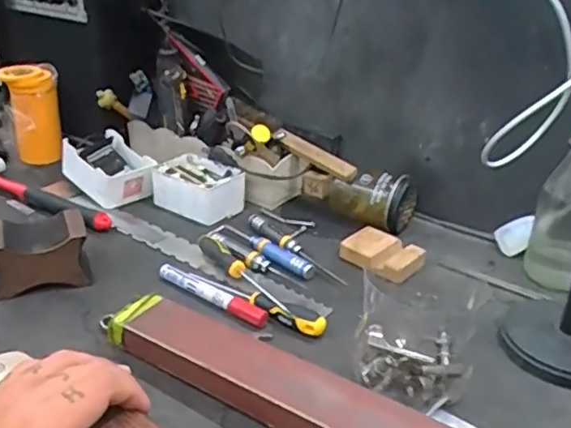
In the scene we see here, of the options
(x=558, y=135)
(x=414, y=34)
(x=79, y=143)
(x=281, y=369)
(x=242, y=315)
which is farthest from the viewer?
(x=79, y=143)

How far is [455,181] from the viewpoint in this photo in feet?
2.42

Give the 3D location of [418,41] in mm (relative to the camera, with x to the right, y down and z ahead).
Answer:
(150, -196, 703)

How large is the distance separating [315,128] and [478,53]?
22.5 cm

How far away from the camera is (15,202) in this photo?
77.1cm

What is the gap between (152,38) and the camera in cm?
84.6

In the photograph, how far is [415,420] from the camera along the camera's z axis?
0.43 meters

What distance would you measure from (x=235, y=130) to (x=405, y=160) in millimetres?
218

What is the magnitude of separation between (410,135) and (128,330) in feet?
1.36

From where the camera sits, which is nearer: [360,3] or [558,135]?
[558,135]

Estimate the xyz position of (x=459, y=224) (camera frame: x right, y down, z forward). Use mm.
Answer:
(213, 12, 762)

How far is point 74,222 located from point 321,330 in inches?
10.24

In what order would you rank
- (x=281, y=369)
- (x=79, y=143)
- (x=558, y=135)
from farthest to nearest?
(x=79, y=143) > (x=558, y=135) > (x=281, y=369)

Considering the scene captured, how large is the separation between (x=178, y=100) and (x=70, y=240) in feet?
0.93

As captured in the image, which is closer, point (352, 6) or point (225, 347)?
point (225, 347)

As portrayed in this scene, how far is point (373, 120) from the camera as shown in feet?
2.51

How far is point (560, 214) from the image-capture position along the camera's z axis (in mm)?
647

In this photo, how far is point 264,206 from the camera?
2.563ft

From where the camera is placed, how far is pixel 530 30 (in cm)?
62.5

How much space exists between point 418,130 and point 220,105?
25.3 cm

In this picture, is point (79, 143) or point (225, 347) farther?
point (79, 143)

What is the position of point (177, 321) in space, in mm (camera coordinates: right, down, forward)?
(-94, 93, 527)

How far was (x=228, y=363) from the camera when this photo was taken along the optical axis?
48.1cm
